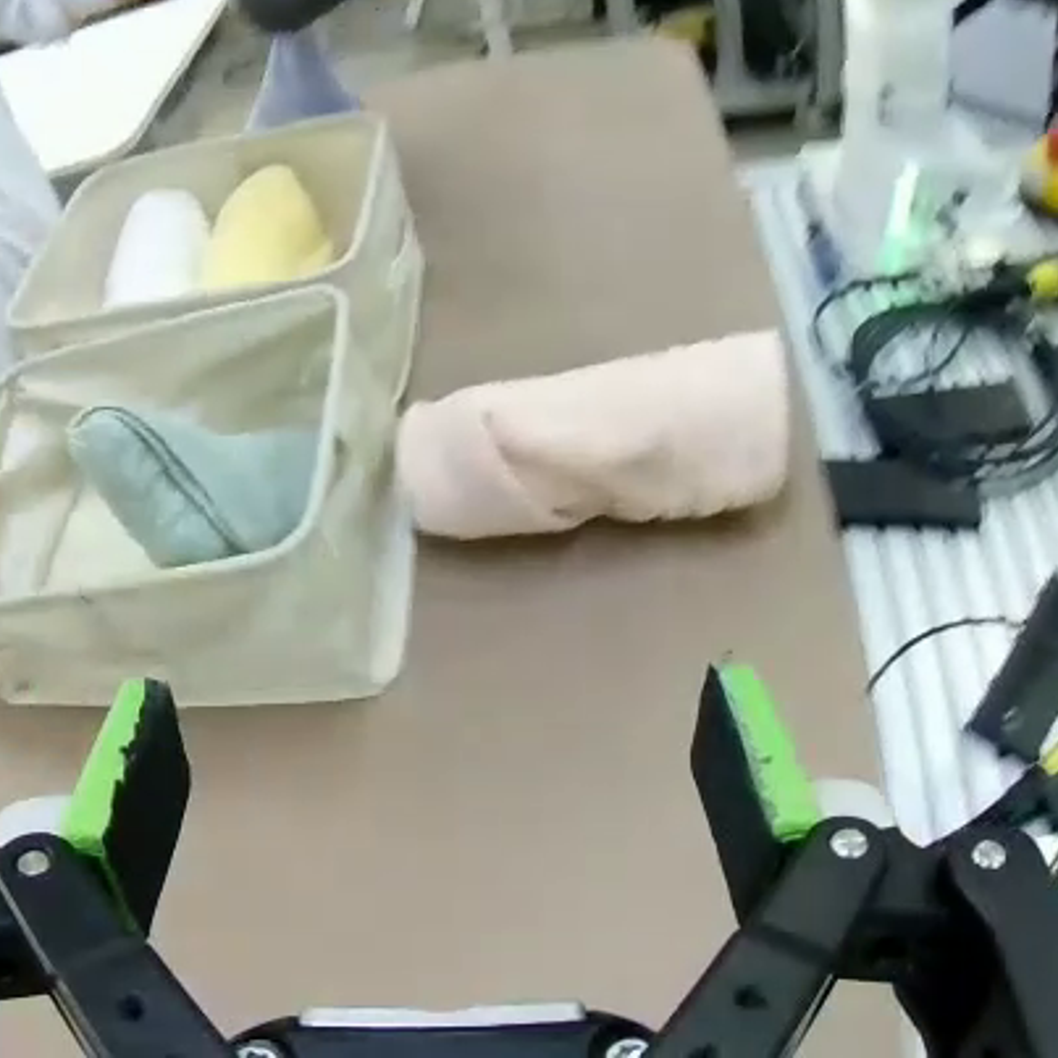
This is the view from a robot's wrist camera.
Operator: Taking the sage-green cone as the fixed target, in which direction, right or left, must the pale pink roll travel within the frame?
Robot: left
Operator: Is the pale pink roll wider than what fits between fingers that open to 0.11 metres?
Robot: no
